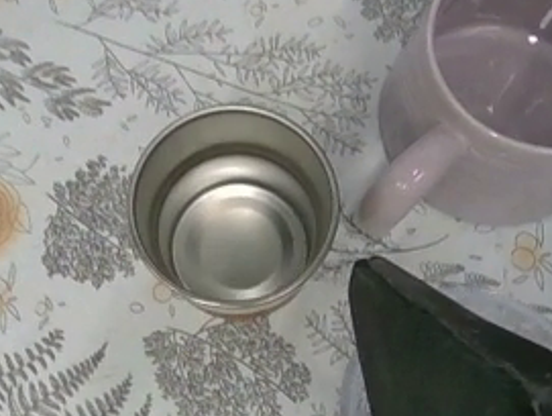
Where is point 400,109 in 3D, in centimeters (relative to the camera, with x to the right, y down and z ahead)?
(5.2, -4.3, 35.1)

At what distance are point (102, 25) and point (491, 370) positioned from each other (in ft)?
1.14

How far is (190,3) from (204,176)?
0.374 feet

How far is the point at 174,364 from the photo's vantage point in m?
0.36

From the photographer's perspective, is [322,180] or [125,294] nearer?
[322,180]

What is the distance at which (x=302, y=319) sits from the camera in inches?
14.47

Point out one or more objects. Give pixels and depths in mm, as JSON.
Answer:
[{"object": "lilac-pink mug", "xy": [542, 74], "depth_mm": 388}, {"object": "cream-and-brown cup", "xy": [233, 211], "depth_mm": 361}]

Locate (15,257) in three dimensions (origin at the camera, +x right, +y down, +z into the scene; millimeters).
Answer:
(-125, 24, 371)

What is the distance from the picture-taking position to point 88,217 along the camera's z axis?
1.238 ft

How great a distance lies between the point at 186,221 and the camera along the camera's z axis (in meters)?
0.35

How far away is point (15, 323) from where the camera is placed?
36.4cm

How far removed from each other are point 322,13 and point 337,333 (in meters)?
0.16

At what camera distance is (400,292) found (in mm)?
127

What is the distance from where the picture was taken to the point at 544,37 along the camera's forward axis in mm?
368

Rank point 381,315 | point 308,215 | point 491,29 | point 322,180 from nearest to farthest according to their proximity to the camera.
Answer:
point 381,315 < point 322,180 < point 308,215 < point 491,29

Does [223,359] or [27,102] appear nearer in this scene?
[223,359]

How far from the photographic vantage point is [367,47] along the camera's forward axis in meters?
0.40

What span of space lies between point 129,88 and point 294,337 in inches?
5.75
